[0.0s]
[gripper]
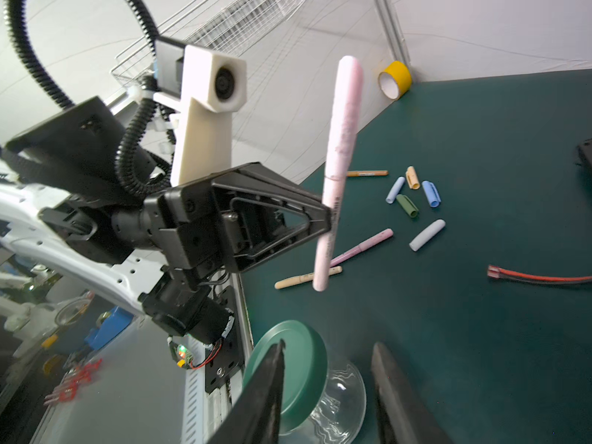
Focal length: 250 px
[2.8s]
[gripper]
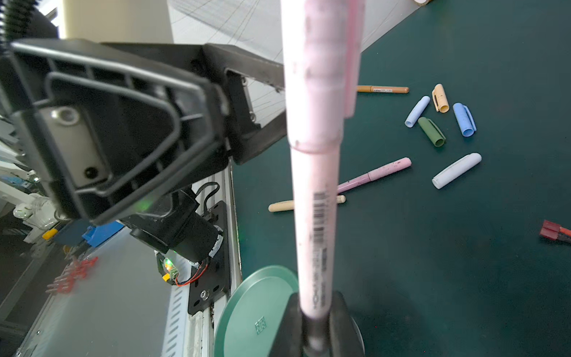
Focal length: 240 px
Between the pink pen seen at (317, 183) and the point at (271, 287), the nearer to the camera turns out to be the pink pen seen at (317, 183).
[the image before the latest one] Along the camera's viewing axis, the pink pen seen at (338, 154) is 13.6 cm out.
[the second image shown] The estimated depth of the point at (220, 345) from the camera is 19.0 cm.
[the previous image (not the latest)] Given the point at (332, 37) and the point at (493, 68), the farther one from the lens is the point at (332, 37).
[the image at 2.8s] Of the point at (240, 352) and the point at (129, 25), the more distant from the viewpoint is the point at (240, 352).
